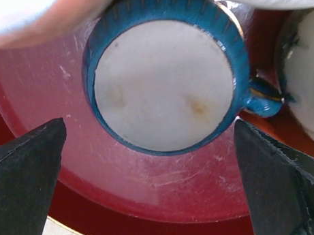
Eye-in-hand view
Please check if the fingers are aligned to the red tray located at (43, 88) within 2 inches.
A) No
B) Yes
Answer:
A)
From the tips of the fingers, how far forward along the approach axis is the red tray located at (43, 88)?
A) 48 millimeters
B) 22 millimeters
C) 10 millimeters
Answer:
A)
